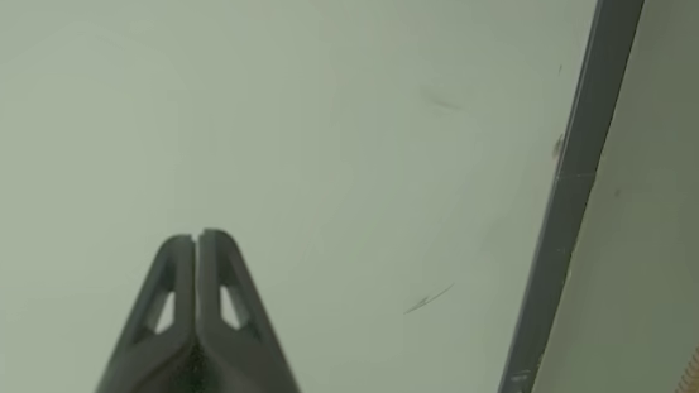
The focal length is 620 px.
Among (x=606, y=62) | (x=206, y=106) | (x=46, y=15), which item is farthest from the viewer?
(x=606, y=62)

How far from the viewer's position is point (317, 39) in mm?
593

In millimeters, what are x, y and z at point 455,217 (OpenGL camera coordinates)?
(115, -26, -767)

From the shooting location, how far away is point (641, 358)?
0.713m

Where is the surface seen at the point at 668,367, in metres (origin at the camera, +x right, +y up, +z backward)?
(0.293, -0.164, -0.680)

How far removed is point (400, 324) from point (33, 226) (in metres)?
0.475

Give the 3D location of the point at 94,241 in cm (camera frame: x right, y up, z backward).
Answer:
(-25.5, -4.6, -59.7)

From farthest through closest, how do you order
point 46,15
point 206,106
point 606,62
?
point 606,62, point 206,106, point 46,15

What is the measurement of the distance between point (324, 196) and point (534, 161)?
23.4 centimetres

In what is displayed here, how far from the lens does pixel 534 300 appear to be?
2.856 feet

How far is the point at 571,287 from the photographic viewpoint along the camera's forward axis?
2.652 ft

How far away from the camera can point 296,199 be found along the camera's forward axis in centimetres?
67.8

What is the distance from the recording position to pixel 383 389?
893 millimetres

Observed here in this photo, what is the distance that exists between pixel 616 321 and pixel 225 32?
1.661 ft

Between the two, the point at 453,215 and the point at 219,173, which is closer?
the point at 219,173

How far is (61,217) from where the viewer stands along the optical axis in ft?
1.871

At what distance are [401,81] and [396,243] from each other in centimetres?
19.9

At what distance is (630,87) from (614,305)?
225 millimetres

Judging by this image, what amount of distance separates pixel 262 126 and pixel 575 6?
1.025ft

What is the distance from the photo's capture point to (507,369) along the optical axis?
0.941m

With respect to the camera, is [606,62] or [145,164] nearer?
[145,164]

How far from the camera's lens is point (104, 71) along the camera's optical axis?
0.531 m
